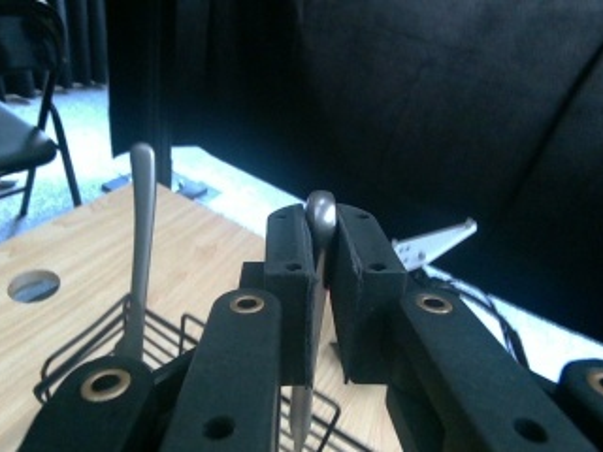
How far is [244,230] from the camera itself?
0.581 meters

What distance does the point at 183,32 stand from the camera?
1347mm

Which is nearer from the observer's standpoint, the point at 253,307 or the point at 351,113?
the point at 253,307

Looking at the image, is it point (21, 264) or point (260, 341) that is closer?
point (260, 341)

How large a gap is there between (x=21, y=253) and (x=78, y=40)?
7.131 feet

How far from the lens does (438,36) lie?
42.68 inches

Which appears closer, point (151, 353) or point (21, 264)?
point (151, 353)

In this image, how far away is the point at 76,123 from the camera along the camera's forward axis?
1.973 metres

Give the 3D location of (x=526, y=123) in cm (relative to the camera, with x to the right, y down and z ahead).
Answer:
(57.2, -26.2, 106.9)

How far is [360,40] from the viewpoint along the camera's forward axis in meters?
1.177

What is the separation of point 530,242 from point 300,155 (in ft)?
2.483

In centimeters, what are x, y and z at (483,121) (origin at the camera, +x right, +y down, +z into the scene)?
(48.2, -27.8, 111.3)

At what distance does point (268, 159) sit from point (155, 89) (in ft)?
1.508

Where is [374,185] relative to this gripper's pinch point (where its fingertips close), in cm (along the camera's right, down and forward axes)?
(23.0, -13.9, 123.1)

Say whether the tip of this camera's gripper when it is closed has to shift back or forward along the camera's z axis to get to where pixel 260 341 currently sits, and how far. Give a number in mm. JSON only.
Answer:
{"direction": "back", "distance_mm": 53}

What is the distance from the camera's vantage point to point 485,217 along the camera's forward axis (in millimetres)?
1210

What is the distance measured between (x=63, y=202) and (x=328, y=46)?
1.073m

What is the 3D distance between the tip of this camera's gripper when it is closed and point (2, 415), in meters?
0.348

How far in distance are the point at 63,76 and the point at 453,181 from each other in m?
2.130

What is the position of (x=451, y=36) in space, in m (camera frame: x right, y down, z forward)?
(0.384, -0.488, 1.071)

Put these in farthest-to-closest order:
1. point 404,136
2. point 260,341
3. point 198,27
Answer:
point 198,27
point 404,136
point 260,341

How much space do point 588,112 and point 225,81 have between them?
1087 mm

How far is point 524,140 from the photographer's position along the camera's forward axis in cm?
108.5

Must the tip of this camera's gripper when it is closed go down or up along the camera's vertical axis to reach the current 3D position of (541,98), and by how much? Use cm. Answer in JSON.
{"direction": "up", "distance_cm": 32.1}

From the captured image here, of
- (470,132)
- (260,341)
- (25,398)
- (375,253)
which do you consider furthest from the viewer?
(470,132)

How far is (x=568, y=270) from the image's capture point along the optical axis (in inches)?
46.12

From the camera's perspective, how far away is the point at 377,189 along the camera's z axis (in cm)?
134.4
